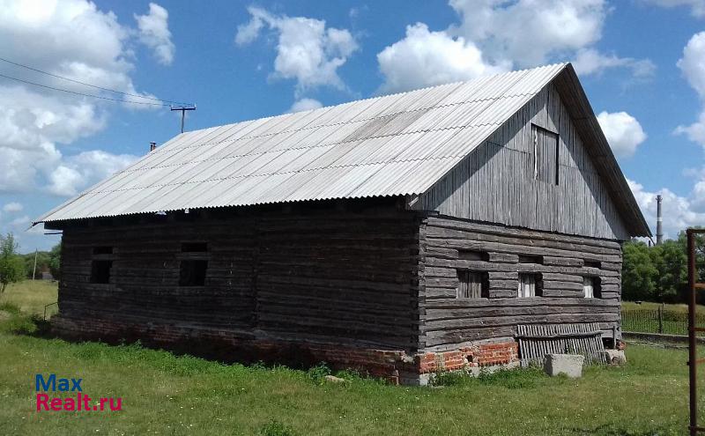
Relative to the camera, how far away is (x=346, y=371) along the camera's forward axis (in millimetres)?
12133

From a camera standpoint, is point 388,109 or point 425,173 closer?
point 425,173

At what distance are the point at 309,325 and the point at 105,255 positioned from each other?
791 cm

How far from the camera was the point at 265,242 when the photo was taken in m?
14.3

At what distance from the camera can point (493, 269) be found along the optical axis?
13727 mm

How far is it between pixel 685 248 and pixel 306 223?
159ft

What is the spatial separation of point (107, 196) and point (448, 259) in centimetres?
1128

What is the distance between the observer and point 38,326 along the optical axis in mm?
20516

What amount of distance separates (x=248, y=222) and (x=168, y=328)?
3.69m

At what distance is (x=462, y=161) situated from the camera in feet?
41.5

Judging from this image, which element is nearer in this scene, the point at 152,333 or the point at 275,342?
the point at 275,342

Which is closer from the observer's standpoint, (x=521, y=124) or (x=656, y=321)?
(x=521, y=124)

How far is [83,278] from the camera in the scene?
19.1m

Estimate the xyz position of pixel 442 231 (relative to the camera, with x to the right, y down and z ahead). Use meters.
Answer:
(1.70, 0.25, 12.47)

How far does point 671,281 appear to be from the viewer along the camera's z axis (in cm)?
5138

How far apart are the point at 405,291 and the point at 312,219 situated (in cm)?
266

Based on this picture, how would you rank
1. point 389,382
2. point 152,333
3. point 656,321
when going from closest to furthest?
point 389,382, point 152,333, point 656,321

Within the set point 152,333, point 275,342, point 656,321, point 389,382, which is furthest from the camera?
point 656,321

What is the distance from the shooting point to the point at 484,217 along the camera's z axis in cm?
1347

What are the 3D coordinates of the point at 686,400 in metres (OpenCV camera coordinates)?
(5.48, 3.00, 10.91)

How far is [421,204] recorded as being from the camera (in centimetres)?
1177

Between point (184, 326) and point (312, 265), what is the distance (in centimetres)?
431

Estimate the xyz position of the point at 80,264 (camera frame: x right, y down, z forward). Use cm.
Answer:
(-788, 135, 1925)
